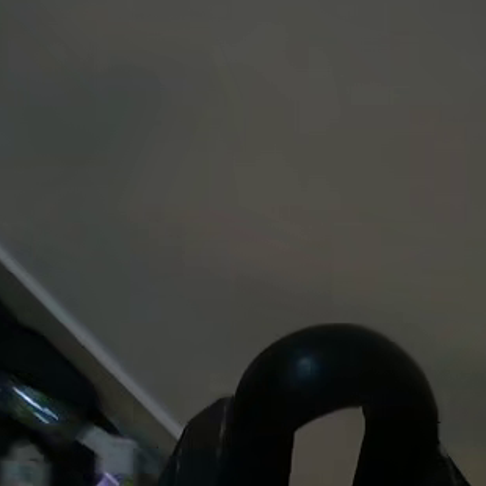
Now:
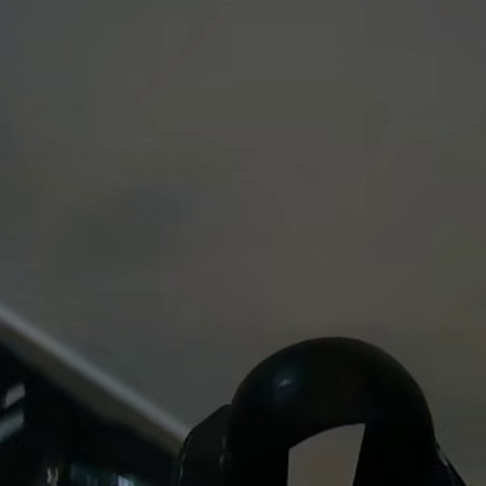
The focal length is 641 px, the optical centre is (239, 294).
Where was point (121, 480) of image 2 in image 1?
[28, 390]
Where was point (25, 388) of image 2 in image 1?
out of view
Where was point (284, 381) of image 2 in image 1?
on the gripper
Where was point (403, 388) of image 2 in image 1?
on the gripper
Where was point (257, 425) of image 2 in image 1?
on the gripper
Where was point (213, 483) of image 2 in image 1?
on the gripper
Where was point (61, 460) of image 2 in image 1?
out of view
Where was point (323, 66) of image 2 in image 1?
out of view
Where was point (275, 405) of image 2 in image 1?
on the gripper
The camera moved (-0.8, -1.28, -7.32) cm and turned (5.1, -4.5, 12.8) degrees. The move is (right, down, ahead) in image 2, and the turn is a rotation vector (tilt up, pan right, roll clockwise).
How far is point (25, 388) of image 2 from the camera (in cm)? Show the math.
Match in image 1: out of view, so can't triangulate
Depth ≈ 124.4 cm
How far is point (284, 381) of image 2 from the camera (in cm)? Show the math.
Match in image 1: it moves with the camera, so can't triangulate
Depth ≈ 7.8 cm
